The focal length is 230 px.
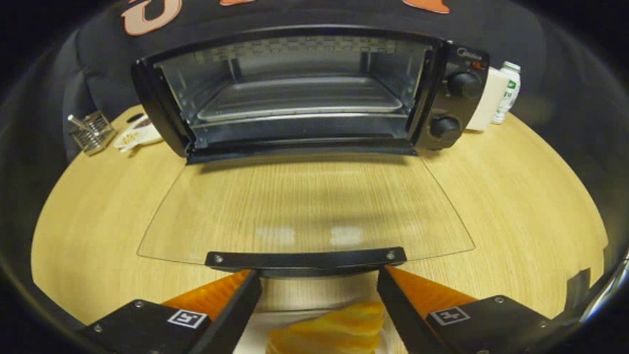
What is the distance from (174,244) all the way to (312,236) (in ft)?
0.47

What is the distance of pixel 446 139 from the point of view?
0.24m

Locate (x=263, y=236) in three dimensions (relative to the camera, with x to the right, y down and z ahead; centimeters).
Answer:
(-4.8, 6.4, 20.8)

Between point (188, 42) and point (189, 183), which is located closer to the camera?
point (188, 42)

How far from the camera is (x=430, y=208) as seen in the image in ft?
0.75

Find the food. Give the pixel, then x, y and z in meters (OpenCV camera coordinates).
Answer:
[320,347], at (0.003, 0.131, 0.115)

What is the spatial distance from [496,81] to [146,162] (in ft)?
1.92

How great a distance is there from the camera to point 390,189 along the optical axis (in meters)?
0.25

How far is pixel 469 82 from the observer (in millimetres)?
171

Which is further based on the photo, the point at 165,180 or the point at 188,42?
the point at 165,180

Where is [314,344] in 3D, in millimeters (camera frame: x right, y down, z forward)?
(-1, 129, 117)

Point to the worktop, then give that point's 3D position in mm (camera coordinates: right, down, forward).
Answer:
(510, 191), at (286, 16, 247)

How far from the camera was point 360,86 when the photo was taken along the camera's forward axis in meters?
0.34

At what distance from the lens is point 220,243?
0.662ft

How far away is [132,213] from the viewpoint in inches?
8.92

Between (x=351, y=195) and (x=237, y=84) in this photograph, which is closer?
(x=351, y=195)

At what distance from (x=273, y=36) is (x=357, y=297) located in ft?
0.89

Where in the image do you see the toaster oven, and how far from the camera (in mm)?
[313,95], 299 mm

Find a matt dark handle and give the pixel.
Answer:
(305, 259)

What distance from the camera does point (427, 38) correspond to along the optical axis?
6.43 inches

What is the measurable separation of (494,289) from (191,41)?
0.42 meters
